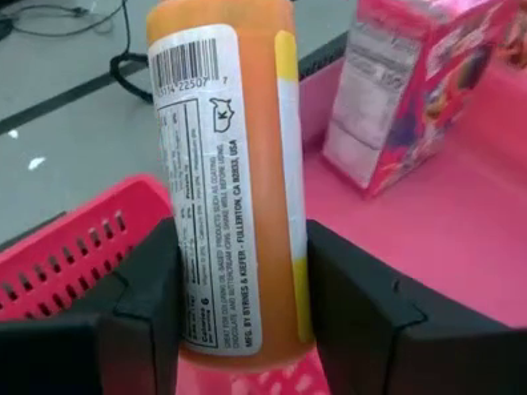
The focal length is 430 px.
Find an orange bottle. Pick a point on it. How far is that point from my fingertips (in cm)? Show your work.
Where the fingertips would meet: pixel (243, 235), depth ~ 11.0 cm
Orange bottle: pixel (221, 17), depth ~ 8.2 cm
Forward = object depth - fingertip depth = 8.2 - 11.0 = -2.8 cm
Right of the fingertips ~ -0.7 cm
Down from the fingertips ~ -4.6 cm
Total distance = sqrt(forward**2 + right**2 + down**2) = sqrt((-2.8)**2 + (-0.7)**2 + (-4.6)**2) = 5.4 cm
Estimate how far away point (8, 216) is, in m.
1.242
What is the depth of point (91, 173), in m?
1.339
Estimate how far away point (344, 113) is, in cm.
23.2
